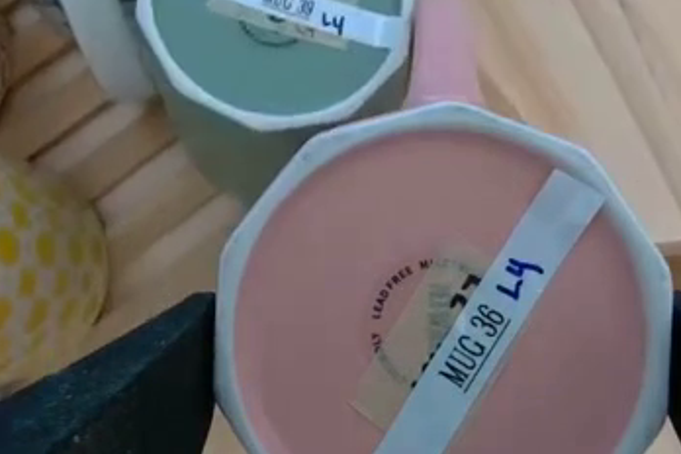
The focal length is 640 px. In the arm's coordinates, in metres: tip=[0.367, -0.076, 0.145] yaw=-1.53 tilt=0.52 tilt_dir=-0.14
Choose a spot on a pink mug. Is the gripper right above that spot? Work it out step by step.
Pink mug: pixel (435, 321)
Where the gripper would land: (445, 317)
Offset right in the picture ~ -0.003 m
Offset up in the picture ~ 0.000 m
Picture right, in the arm's axes = (cos(yaw), sin(yaw)) = (cos(-1.53), sin(-1.53)) = (0.041, -0.999)
Picture up, in the arm's axes = (-sin(yaw), cos(yaw)) = (0.999, 0.041)
Move = offset right * picture right + offset up * picture up = -0.003 * (0.041, -0.999) + 0.000 * (0.999, 0.041) = (0.000, 0.003) m
New position = tip + move = (0.367, -0.076) + (0.000, 0.003) = (0.367, -0.073) m
Distance to move = sqrt(0.000**2 + 0.003**2) = 0.003 m
Lined up (within 0.02 m)? 0.003 < 0.02, so yes
